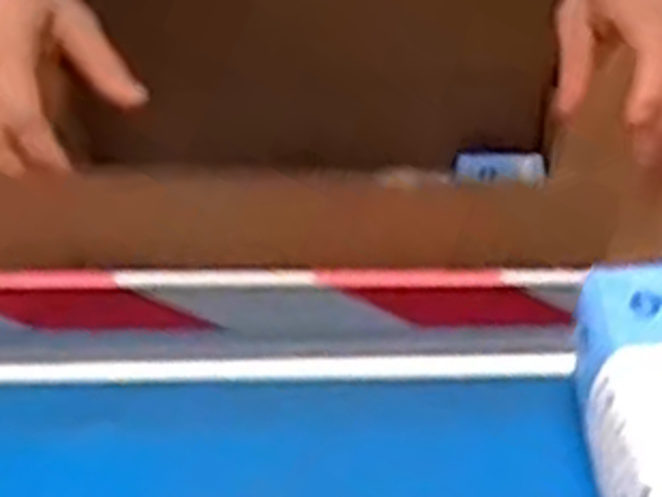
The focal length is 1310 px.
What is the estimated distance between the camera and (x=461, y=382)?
660 mm

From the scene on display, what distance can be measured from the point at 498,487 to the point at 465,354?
0.09 meters

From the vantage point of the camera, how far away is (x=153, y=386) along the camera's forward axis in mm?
667

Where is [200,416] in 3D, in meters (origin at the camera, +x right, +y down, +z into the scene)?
(-0.063, 0.084, 0.686)

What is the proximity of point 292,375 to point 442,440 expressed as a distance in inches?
3.49

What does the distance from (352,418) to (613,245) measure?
0.529 feet

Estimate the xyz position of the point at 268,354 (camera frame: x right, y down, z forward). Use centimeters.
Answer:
(-2.8, 5.1, 65.2)

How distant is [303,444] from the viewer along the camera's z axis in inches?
27.68

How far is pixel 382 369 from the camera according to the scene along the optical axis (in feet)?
2.16

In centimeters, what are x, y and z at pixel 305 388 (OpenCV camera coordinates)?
(-1.1, 7.0, 67.1)

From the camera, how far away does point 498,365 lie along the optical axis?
649 mm

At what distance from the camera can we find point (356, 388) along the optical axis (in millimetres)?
668

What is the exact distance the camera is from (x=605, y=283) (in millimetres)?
573

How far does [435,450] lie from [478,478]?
2.9 cm

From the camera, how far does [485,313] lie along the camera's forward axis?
62.5cm

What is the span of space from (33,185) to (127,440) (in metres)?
0.14

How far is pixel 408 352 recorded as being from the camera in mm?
648
